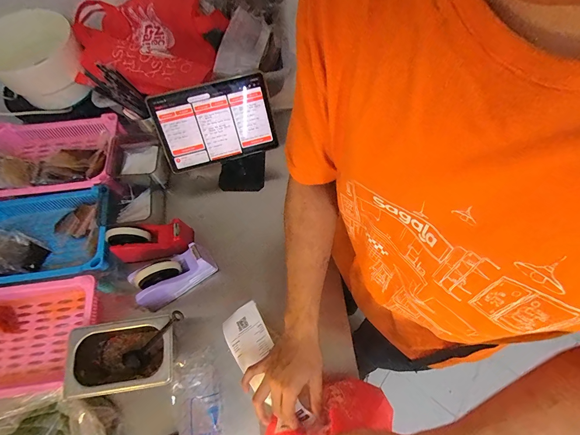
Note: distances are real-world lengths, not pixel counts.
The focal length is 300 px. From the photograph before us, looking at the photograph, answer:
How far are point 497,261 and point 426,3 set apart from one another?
0.628ft

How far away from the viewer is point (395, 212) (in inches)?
12.13

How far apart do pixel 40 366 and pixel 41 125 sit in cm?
53.7

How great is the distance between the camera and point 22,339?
58.2cm

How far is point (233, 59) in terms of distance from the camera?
687mm

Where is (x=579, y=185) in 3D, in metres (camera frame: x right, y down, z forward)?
(0.162, -0.018, 0.167)

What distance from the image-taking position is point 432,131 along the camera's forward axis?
214mm

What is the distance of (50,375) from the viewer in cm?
54.9

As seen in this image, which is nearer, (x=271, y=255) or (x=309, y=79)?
(x=309, y=79)

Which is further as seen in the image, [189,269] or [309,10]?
[189,269]

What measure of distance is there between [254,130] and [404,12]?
0.501 meters

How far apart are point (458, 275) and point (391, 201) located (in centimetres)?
9.1

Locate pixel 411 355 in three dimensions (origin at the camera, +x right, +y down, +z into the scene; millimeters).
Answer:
(233, 264, 572)

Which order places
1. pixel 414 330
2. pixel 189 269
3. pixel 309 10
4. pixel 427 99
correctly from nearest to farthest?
pixel 427 99 < pixel 309 10 < pixel 414 330 < pixel 189 269

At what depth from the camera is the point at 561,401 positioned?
28.6 cm

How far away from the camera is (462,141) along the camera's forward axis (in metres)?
0.201

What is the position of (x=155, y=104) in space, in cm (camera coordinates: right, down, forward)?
(-27.6, -23.0, 60.8)

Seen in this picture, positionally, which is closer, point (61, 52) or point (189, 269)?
point (189, 269)

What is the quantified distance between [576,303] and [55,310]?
79.2cm

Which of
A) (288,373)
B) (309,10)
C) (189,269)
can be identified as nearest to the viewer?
(309,10)

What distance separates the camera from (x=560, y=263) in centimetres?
19.5

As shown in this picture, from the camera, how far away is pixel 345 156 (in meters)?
0.319

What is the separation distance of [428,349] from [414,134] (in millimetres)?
449
